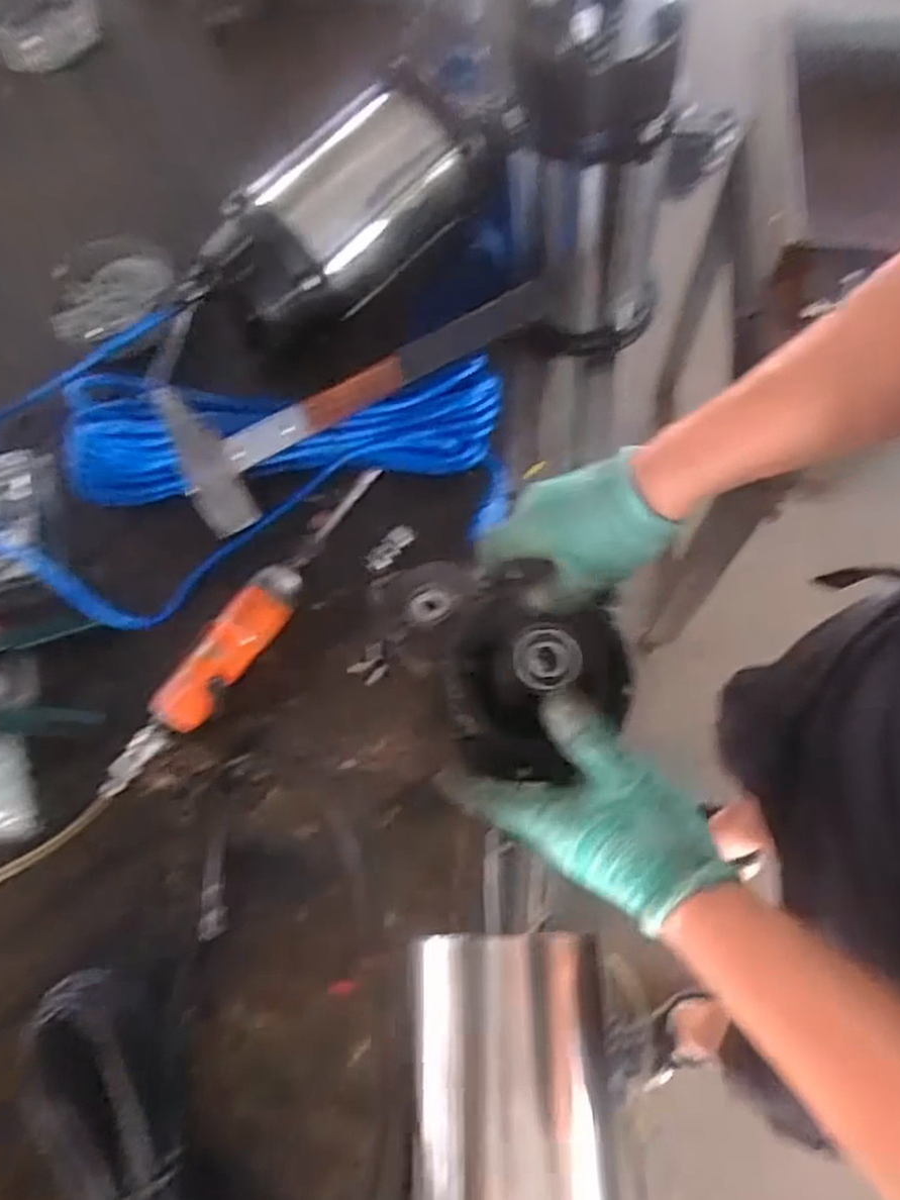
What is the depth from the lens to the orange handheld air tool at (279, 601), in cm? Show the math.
Opposite edges: (376, 470), (162, 728)
Real size across the line of sight ≈ 27.1 cm
Apparent size = √((376 - 162)² + (728 - 470)²) = 335 px
Focal length ≈ 750 px
Depth = focal length × real size / apparent size = 750 × 27.1 / 335 = 60.7 cm
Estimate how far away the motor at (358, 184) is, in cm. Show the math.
Opposite edges: (245, 318), (479, 127)
Real size across the line of sight ≈ 27.5 cm
Apparent size = √((479 - 245)² + (318 - 127)²) = 302 px
Depth = focal length × real size / apparent size = 750 × 27.5 / 302 = 68.3 cm
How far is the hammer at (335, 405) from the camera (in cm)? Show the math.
Opposite edges: (156, 410), (552, 300)
Real size across the line of sight ≈ 34.4 cm
Apparent size = √((552 - 156)² + (410 - 300)²) = 411 px
Depth = focal length × real size / apparent size = 750 × 34.4 / 411 = 62.8 cm
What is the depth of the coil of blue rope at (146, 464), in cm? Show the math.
Opposite edges: (63, 442), (497, 422)
Real size across the line of sight ≈ 37.9 cm
Apparent size = √((497 - 63)² + (442 - 422)²) = 434 px
Depth = focal length × real size / apparent size = 750 × 37.9 / 434 = 65.5 cm
